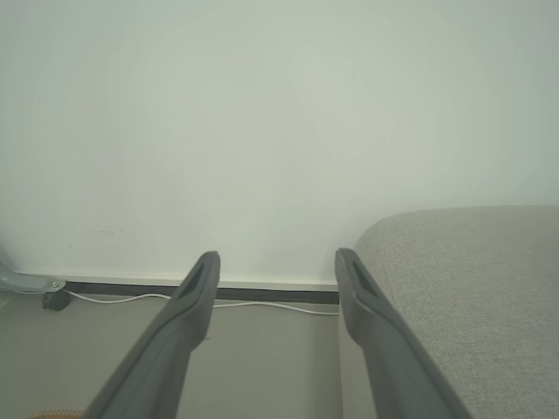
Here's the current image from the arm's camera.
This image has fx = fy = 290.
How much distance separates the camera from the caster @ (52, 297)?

approx. 0.758 m

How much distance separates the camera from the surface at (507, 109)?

approx. 0.479 m

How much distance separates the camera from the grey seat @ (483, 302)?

approx. 0.245 m

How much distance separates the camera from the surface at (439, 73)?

approx. 0.466 m

